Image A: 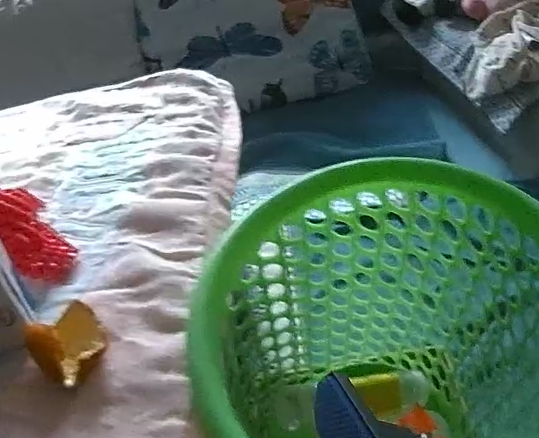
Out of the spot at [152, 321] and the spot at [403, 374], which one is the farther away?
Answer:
The spot at [403, 374].
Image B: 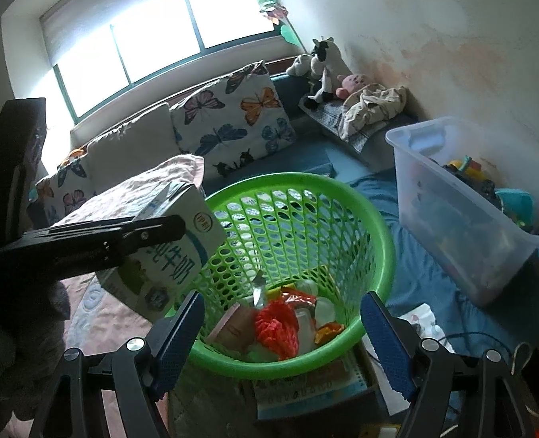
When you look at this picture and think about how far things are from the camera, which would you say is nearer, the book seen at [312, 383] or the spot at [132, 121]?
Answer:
The book seen at [312, 383].
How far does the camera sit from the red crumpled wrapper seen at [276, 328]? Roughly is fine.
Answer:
~0.22 m.
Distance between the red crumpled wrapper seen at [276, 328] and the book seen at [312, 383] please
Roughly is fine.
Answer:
~0.21 m.
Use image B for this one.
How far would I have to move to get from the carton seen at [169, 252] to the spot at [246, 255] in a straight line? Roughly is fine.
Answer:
~0.24 m.
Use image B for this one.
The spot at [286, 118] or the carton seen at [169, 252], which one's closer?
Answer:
The carton seen at [169, 252].
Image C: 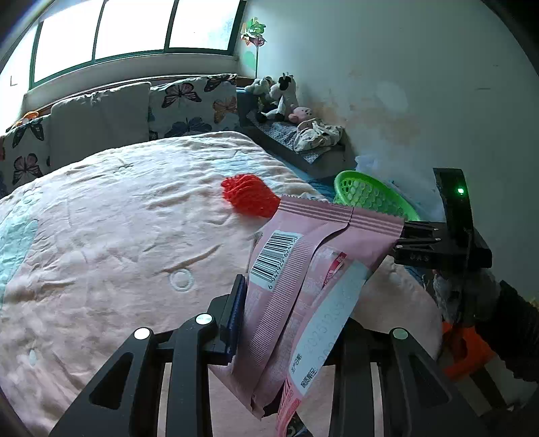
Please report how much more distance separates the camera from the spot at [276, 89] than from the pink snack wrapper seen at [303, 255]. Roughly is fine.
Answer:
~1.02 m.
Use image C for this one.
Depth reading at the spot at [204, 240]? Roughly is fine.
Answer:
~0.24 m.
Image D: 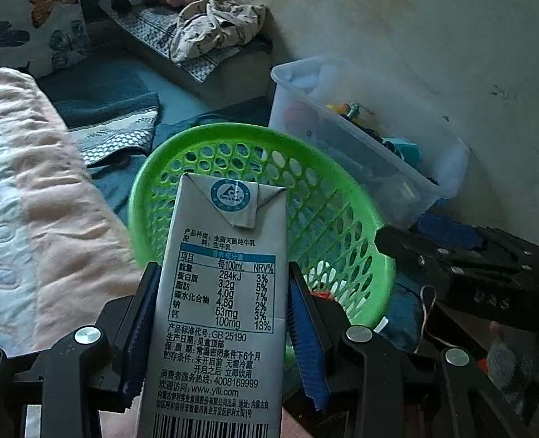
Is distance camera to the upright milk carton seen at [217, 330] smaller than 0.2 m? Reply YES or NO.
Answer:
YES.
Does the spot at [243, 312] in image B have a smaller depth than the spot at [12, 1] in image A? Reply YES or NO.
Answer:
YES.
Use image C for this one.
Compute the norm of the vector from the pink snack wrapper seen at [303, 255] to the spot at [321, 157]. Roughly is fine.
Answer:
~1.03 m.
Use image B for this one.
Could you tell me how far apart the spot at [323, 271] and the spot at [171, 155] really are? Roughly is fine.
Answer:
~1.03 m.
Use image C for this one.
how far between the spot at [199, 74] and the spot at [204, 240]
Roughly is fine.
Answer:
~1.90 m.
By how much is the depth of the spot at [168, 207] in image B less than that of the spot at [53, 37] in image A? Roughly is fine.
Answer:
0.90 m.
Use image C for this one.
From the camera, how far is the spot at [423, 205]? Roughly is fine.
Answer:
~0.82 m.
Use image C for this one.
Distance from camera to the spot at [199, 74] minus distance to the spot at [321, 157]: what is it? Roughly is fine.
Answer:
~0.40 m.
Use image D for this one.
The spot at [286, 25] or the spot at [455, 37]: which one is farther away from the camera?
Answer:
The spot at [286, 25].
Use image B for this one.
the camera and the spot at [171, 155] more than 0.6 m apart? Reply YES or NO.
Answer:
YES.
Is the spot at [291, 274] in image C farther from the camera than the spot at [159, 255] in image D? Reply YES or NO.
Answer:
NO.
